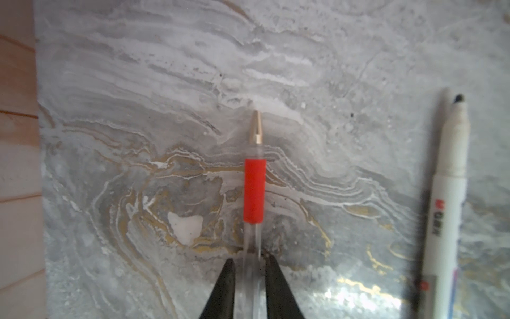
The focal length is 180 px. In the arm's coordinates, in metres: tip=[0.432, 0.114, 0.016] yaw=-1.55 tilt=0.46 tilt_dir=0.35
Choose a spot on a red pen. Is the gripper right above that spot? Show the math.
Red pen: at (255, 162)
Where the gripper would land: (249, 263)
Offset right in the image ≈ 0.004 m
Offset up in the image ≈ 0.052 m
Image right, in the arm's axes = (cos(yaw), sin(yaw)) = (cos(-1.55), sin(-1.55)) = (0.021, -1.000)
Image up, in the arm's axes = (-sin(yaw), cos(yaw)) = (1.000, 0.021)
Move = offset right × image right + offset up × image up = 0.004 × (0.021, -1.000) + 0.052 × (1.000, 0.021) = (0.052, -0.003) m
Target = tip + move = (0.432, 0.114) + (0.052, -0.003) = (0.484, 0.111) m
Length of the move = √(0.052² + (-0.003)²) = 0.052 m
Lined up (within 0.02 m)? 0.052 ≥ 0.02, so no
